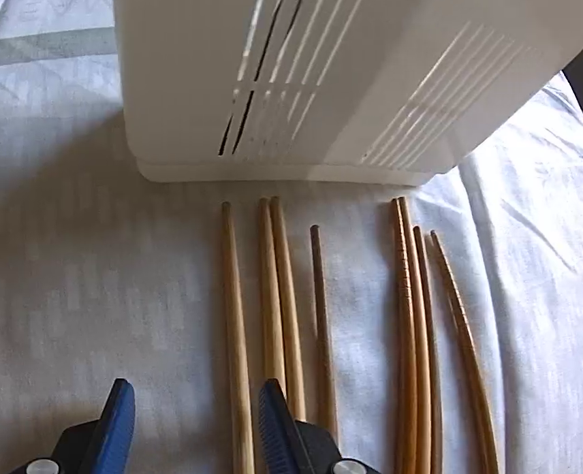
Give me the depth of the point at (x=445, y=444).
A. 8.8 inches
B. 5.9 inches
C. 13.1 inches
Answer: B
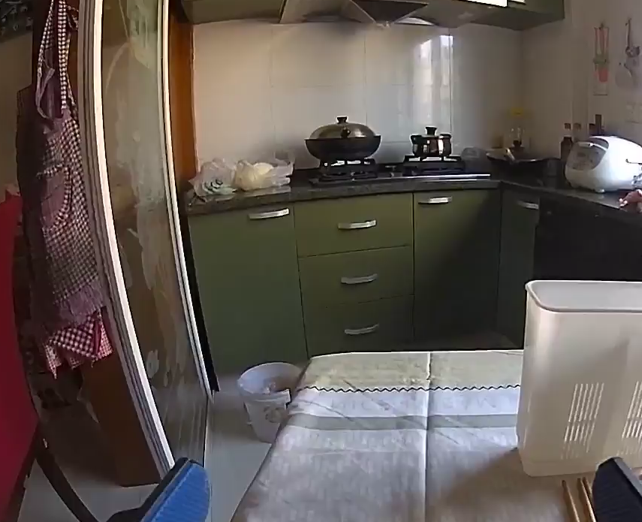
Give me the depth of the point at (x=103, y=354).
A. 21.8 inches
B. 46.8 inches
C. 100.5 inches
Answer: B
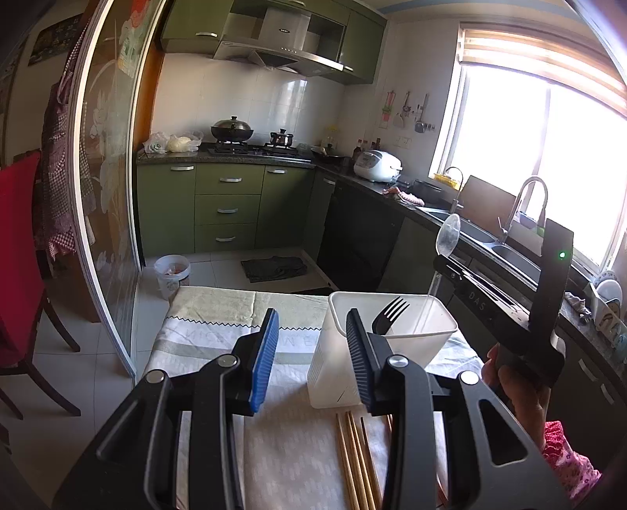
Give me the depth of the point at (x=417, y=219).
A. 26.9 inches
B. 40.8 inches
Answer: B
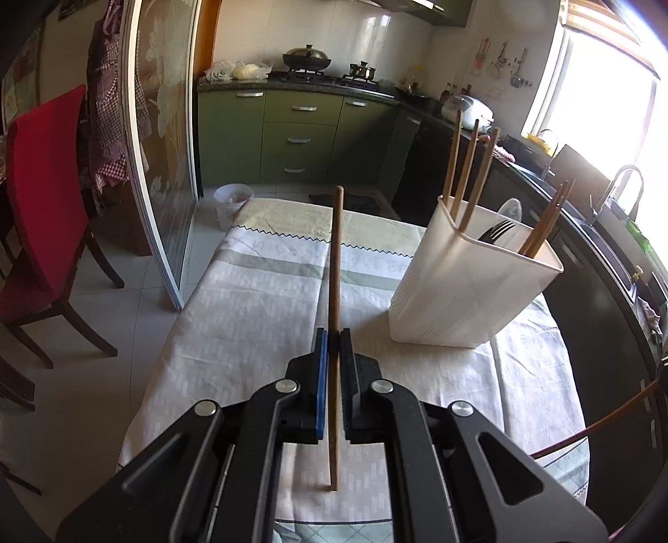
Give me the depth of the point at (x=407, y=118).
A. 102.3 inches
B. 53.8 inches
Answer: B
